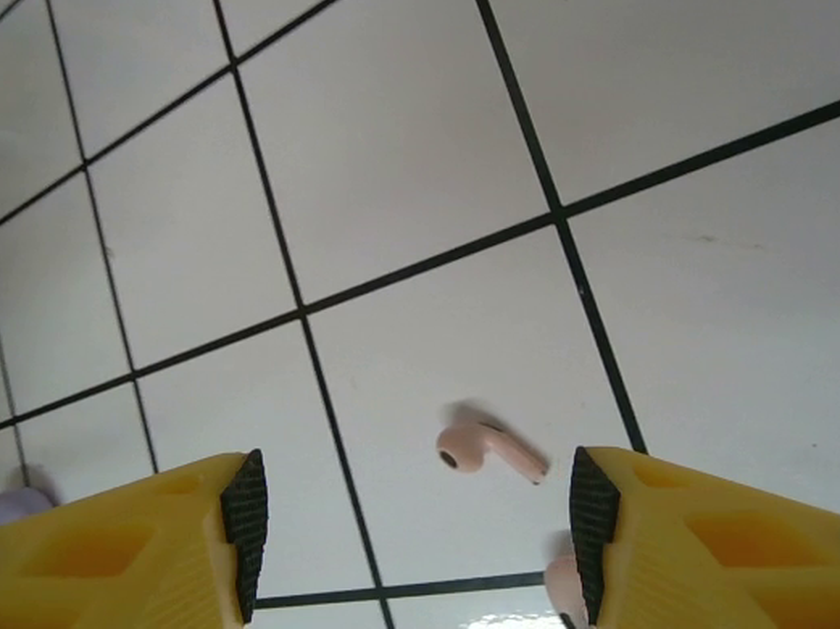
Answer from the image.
Would shifting the tile near (666, 33) a little to the right in the picture bring it closer to the pale pink earbud near (461, 444) there?

no

To stop the tile near (666, 33) from being pushed sideways into the pale pink earbud near (461, 444), which side of the tile near (666, 33) should a stopper go on, right or left, as the camera sees it?

left

